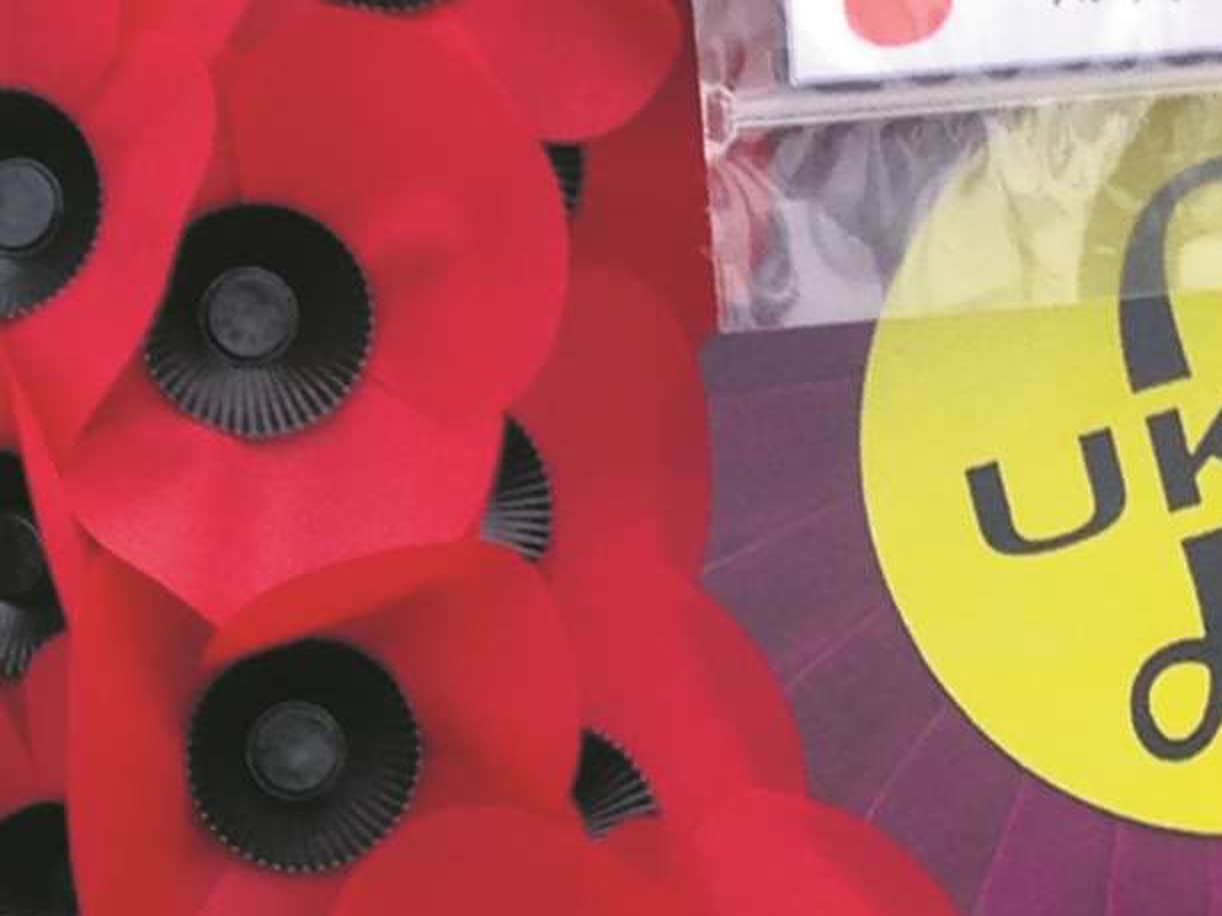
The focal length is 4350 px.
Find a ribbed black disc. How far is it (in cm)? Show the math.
Location: (303, 755)
Endpoints: (205, 825), (399, 691)
Apparent size = √((399 - 205)² + (825 - 691)²) = 236 px
True size ≈ 3.2 cm
Depth = focal length · true size / apparent size = 4350 · 3.2 / 236 = 59.0 cm
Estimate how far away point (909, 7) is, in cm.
59.3
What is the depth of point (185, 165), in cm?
56.9
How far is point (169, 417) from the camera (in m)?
0.58
